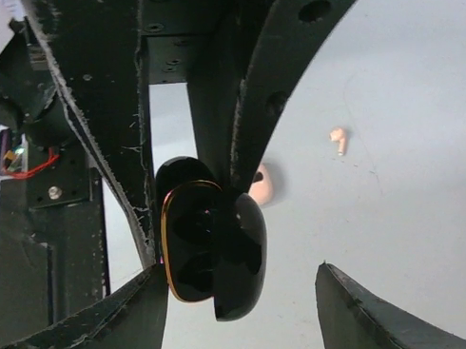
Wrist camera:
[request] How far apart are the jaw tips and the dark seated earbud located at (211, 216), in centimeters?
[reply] 2.9cm in a straight line.
